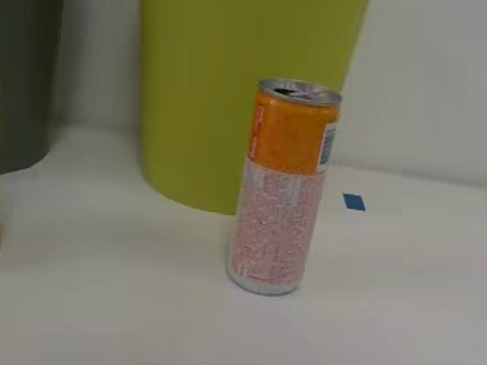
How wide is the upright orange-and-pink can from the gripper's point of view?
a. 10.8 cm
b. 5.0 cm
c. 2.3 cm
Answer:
b. 5.0 cm
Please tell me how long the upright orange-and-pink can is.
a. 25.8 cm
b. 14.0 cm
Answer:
b. 14.0 cm
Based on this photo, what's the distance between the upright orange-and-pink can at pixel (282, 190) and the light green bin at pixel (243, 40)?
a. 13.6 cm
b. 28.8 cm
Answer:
a. 13.6 cm
